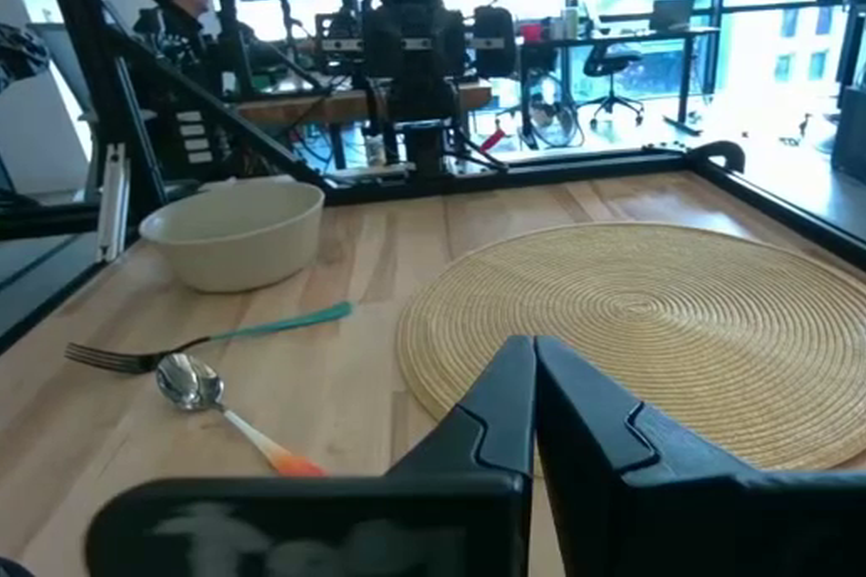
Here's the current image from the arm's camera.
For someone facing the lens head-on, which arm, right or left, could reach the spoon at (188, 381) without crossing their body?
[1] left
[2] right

[2] right

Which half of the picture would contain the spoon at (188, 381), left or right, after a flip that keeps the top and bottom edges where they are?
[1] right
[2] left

[1] right

